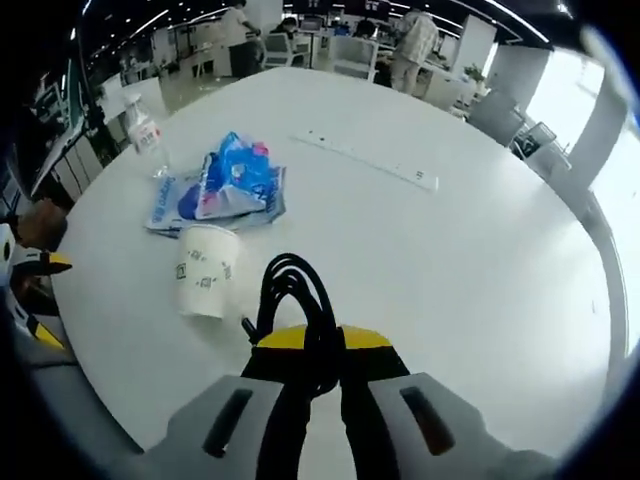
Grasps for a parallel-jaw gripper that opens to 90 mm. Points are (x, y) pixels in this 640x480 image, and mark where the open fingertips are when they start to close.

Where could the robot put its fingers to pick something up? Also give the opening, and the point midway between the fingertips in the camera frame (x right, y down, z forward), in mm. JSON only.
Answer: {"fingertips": [[174, 273], [242, 280]], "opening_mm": 80, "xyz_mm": [-116, 40, 184]}

